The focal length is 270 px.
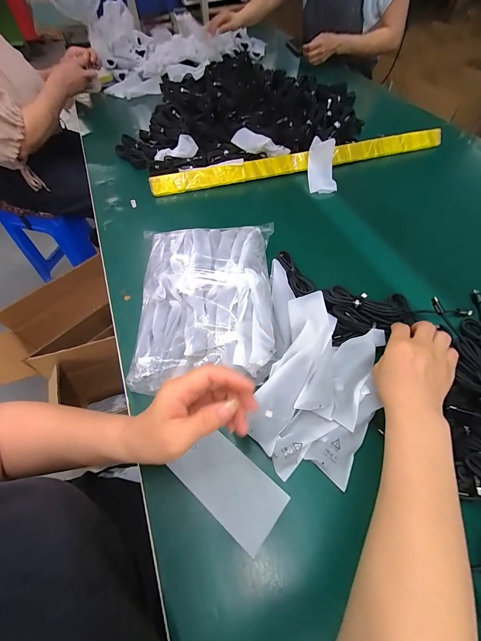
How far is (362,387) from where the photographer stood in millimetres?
347

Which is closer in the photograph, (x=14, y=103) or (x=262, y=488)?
(x=262, y=488)

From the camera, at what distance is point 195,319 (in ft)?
1.17

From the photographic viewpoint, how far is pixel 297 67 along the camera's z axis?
1173 millimetres

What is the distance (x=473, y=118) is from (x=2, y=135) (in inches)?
95.16

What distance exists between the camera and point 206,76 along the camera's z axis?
85.0 cm

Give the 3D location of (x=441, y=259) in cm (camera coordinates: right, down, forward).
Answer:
(68.8, -20.7, 91.8)

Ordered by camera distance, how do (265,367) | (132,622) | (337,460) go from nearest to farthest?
(132,622)
(337,460)
(265,367)

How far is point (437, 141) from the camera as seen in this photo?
0.70 meters

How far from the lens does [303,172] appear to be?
665mm

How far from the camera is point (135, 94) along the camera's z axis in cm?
94.5

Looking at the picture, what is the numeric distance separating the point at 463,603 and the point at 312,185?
671 millimetres

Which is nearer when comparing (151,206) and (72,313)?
(151,206)

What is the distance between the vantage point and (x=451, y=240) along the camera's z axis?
0.88 meters

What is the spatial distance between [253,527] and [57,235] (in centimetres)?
108.5

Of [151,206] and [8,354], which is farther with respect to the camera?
[8,354]

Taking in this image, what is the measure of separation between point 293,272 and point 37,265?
127.9cm

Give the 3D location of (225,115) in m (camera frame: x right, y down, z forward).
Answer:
(-0.043, -0.573, 0.751)

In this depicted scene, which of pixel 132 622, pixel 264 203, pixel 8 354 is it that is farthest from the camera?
pixel 8 354

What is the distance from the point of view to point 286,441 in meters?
0.31

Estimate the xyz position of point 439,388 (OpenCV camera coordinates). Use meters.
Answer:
(0.206, 0.071, 0.279)

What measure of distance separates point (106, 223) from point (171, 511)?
53.8 centimetres

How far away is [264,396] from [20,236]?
126.5 cm
